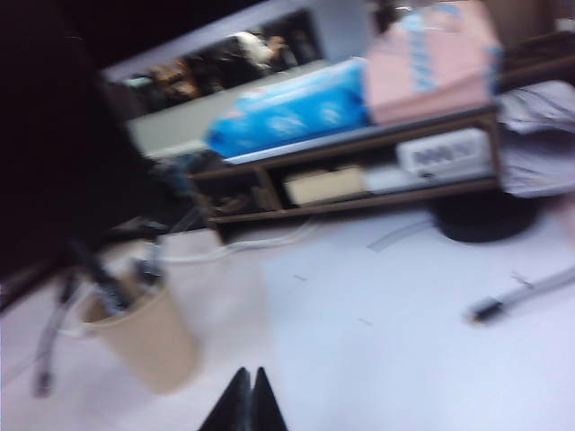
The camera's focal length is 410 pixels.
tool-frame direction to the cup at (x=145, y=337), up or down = down
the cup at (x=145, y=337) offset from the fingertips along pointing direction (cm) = 16.3
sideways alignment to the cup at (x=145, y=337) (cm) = left 11.2
